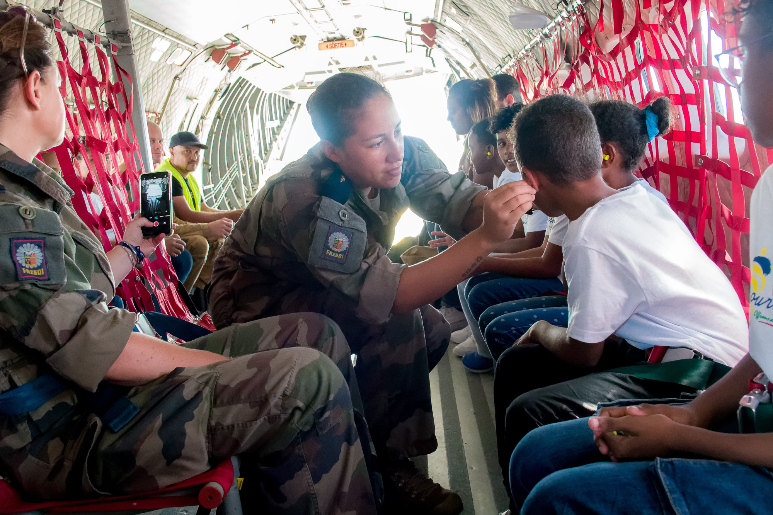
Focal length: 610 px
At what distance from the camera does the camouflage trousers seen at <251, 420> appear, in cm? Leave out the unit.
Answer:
92.3
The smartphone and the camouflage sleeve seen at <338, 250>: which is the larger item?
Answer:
camouflage sleeve
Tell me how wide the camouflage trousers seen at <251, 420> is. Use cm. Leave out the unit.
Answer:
39.8
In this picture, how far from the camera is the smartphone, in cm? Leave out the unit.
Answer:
149.5
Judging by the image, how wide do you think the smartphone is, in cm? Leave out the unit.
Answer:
7.6
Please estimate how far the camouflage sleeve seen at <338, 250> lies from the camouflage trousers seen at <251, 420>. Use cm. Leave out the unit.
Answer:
37.7
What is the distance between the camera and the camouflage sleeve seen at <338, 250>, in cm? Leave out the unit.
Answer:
117.3
